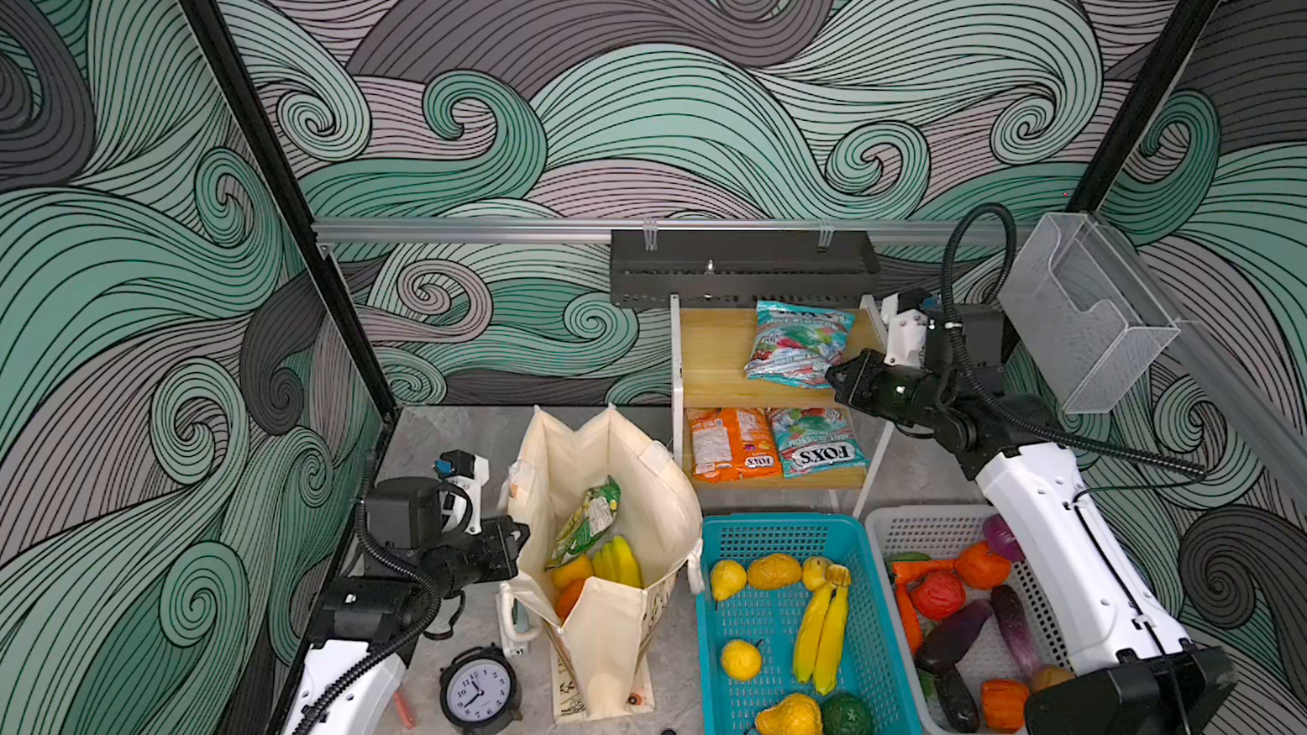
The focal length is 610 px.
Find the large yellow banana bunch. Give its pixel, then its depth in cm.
(616, 561), 92.5 cm
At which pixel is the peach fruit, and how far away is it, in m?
(580, 569), 0.937 m
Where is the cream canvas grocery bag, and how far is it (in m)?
(606, 521), 0.953 m
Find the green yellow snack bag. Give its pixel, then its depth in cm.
(594, 515), 93.8 cm
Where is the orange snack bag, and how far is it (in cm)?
(729, 443), 93.4 cm
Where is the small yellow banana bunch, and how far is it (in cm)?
(818, 643), 89.2 cm
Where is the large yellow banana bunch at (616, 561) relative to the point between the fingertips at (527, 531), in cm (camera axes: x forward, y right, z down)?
16.8, 10.2, 6.6
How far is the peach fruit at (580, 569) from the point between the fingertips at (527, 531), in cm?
20.2
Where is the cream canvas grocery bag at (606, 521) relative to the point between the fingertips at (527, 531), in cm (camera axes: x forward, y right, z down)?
19.6, 8.3, 0.8
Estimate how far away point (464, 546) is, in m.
0.636
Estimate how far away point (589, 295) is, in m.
1.086
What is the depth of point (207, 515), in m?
0.784
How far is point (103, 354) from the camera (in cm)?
62.9
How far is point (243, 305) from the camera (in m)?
0.849
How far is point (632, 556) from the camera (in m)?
0.922
